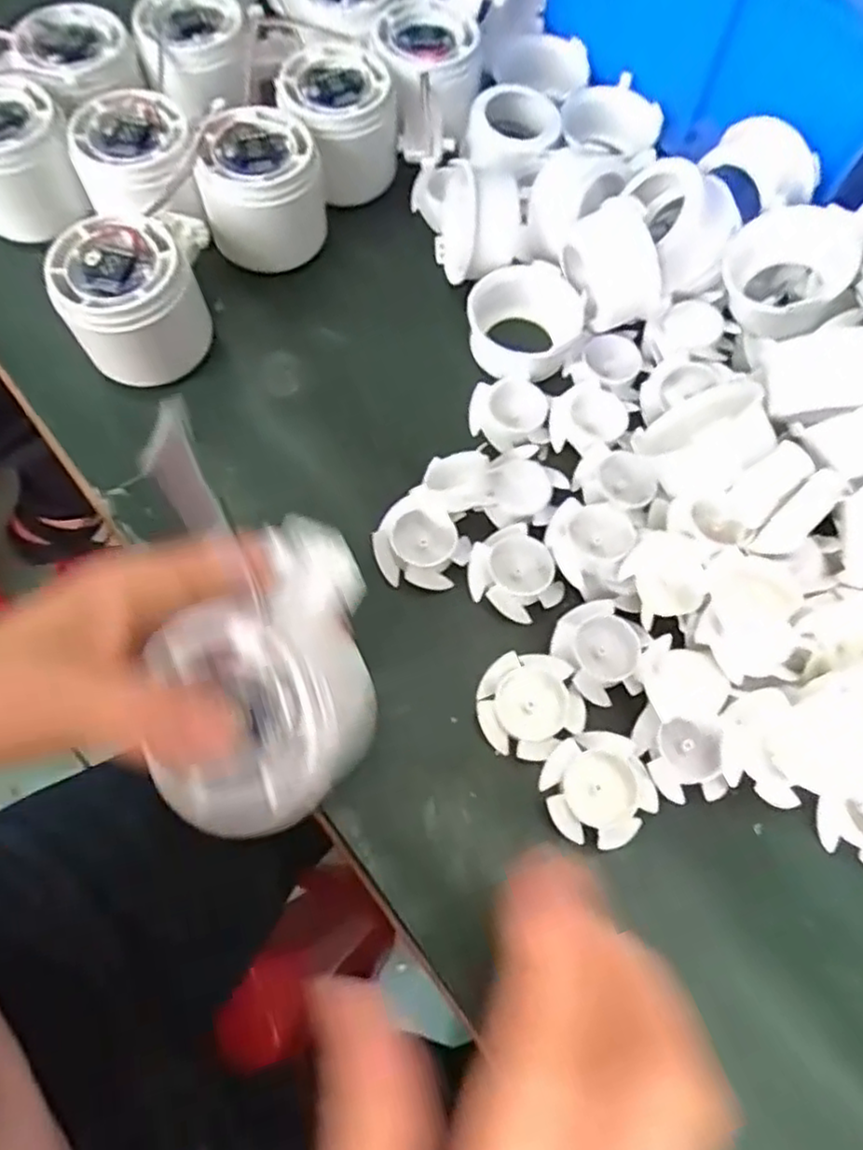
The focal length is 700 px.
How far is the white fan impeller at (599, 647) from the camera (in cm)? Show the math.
Edge pixels: (599, 600), (599, 706)
True span ≈ 4.3 cm
Span in pixels = 706 − 600 = 106 px
Distance from the camera = focal length × true span / span in pixels = 700 × 4.3 / 106 = 28.4 cm
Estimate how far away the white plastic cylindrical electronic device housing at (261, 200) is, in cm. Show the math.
Edge pixels: (260, 106), (260, 273)
True span ≈ 8.2 cm
Span in pixels = 273 − 106 = 167 px
Distance from the camera = focal length × true span / span in pixels = 700 × 8.2 / 167 = 34.4 cm
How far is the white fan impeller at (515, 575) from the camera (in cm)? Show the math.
Edge pixels: (486, 539), (532, 622)
True span ≈ 4.0 cm
Span in pixels = √((532 − 486)² + (622 − 539)²) = 95 px
Distance from the camera = focal length × true span / span in pixels = 700 × 4.0 / 95 = 29.5 cm
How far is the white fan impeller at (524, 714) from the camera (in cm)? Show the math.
Edge pixels: (475, 707), (585, 707)
True span ≈ 4.3 cm
Span in pixels = 585 − 475 = 110 px
Distance from the camera = focal length × true span / span in pixels = 700 × 4.3 / 110 = 27.4 cm
